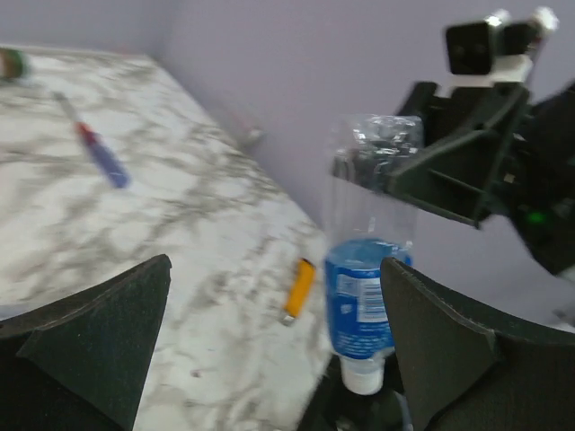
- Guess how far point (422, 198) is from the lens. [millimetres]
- About 232 millimetres.
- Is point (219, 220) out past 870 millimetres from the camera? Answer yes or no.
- No.
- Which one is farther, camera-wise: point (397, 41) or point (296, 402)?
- Point (397, 41).
